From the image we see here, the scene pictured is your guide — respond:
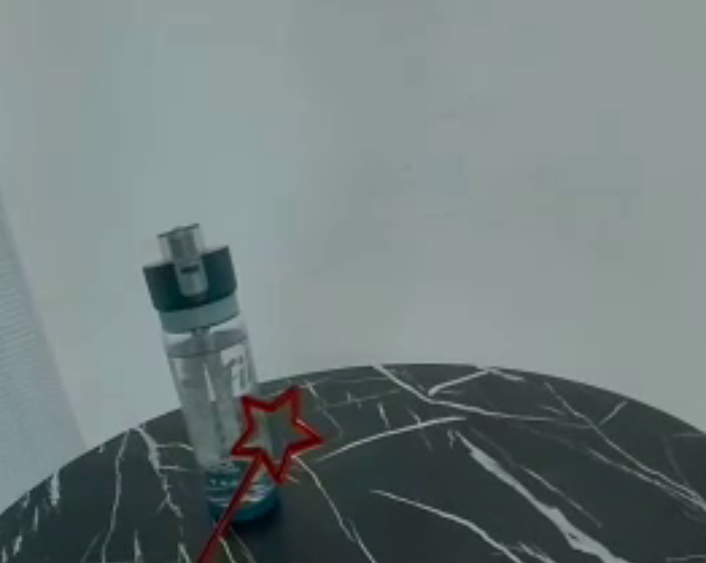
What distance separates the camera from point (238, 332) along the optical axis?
0.309 m

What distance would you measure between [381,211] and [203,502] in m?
0.526

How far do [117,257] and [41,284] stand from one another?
361mm

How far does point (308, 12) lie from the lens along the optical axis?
0.658 meters

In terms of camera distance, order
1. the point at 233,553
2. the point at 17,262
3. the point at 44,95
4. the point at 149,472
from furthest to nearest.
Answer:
the point at 17,262, the point at 44,95, the point at 149,472, the point at 233,553

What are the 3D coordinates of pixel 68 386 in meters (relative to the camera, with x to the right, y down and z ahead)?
(-0.891, 0.325, 1.055)

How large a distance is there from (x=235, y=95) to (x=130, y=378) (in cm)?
76.0

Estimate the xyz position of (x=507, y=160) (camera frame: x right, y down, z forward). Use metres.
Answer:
(0.231, -0.176, 0.642)

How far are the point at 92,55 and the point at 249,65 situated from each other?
1.324ft

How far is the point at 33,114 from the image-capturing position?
0.835 metres

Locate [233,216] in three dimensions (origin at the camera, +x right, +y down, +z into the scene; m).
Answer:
(-0.222, -0.130, 0.778)

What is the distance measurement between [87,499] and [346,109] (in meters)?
0.685

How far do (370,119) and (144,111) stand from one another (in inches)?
18.24

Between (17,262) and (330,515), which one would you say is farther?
(17,262)

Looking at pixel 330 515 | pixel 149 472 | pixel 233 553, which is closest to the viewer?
pixel 233 553

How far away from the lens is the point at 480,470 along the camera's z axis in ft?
1.296

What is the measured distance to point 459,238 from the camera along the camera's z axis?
27.10 inches

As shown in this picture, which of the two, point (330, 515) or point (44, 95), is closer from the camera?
point (330, 515)

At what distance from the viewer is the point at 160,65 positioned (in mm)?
736

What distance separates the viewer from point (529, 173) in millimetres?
633

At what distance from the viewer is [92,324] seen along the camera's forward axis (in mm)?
954

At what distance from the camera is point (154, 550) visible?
27.8cm

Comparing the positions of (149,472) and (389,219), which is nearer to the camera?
(149,472)
